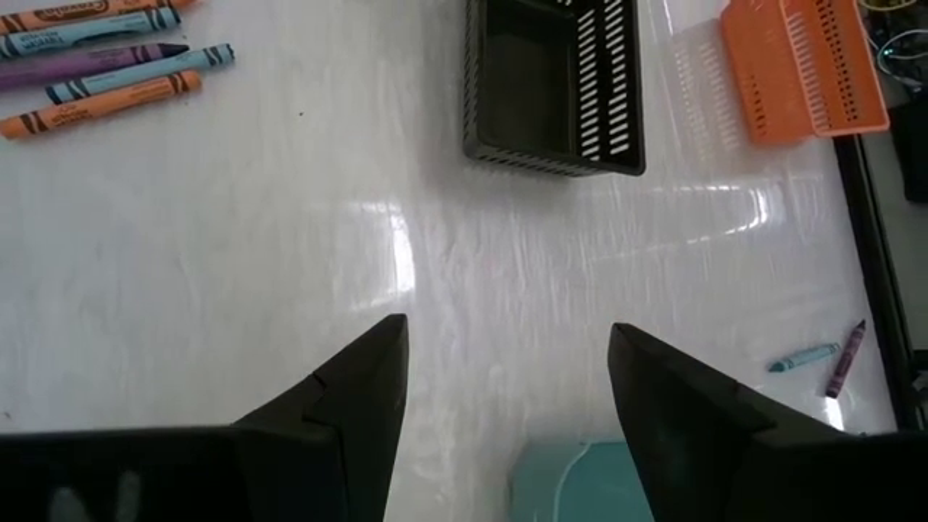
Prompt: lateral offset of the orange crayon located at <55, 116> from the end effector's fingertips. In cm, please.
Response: Left 19.6 cm

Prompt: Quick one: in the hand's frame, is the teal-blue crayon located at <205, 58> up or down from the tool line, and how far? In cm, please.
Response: Up 7.0 cm

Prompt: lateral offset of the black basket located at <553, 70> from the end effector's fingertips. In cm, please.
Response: Right 5.2 cm

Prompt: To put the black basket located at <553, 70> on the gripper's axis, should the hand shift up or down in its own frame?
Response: Up

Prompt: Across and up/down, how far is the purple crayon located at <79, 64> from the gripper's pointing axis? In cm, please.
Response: Left 19.1 cm, up 6.6 cm

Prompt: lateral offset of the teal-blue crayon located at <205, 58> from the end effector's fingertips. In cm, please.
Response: Left 14.5 cm

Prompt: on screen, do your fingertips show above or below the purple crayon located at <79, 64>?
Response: Below

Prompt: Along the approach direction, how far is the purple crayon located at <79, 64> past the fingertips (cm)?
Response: Roughly 13.8 cm

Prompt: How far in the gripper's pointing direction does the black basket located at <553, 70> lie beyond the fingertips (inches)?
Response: Roughly 10.6 in

